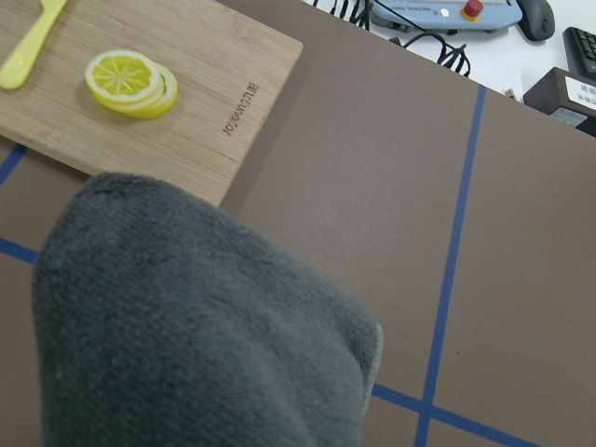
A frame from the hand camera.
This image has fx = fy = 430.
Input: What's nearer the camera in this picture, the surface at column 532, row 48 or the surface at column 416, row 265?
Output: The surface at column 416, row 265
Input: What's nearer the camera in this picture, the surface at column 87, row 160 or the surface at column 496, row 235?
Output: The surface at column 87, row 160
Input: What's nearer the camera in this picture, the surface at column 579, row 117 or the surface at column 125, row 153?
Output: The surface at column 125, row 153
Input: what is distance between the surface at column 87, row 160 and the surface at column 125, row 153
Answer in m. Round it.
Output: About 0.03 m
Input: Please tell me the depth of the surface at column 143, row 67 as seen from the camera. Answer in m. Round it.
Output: About 0.38 m
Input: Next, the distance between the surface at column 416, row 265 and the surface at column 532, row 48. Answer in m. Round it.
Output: About 0.60 m
